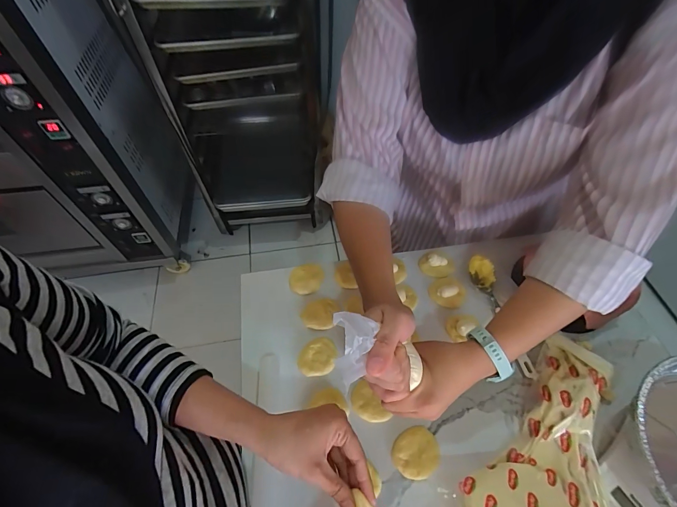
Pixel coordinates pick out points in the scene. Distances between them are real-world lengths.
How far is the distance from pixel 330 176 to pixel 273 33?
65.0 cm

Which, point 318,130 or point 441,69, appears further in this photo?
point 318,130

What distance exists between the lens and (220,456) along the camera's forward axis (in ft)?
1.12

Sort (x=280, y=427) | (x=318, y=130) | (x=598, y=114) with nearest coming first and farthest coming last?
(x=280, y=427) → (x=598, y=114) → (x=318, y=130)

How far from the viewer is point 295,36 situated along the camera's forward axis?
86.7 cm

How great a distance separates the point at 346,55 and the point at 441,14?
138 mm

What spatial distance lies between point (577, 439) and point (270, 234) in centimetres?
136.6

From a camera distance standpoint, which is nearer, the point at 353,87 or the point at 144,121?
the point at 353,87

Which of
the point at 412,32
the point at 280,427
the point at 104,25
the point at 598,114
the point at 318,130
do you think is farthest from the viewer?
the point at 318,130

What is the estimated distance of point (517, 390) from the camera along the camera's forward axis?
43.8 centimetres

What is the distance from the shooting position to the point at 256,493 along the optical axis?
0.37 metres

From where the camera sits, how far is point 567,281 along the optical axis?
330mm

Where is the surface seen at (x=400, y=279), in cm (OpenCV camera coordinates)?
(9.7, 4.0, 52.1)

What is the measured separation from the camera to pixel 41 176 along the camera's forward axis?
0.92m

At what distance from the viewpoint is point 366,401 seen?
0.42 meters

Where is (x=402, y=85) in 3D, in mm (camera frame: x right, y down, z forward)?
(83, -219, 431)

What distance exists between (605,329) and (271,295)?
49.3cm

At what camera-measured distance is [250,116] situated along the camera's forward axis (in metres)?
1.11

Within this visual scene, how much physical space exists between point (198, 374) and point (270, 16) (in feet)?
2.87

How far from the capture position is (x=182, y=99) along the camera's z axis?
101.6cm

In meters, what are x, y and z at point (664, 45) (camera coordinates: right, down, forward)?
(0.306, -0.196, 0.310)

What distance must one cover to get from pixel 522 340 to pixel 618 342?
0.811 feet

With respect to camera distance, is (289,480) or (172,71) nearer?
(289,480)
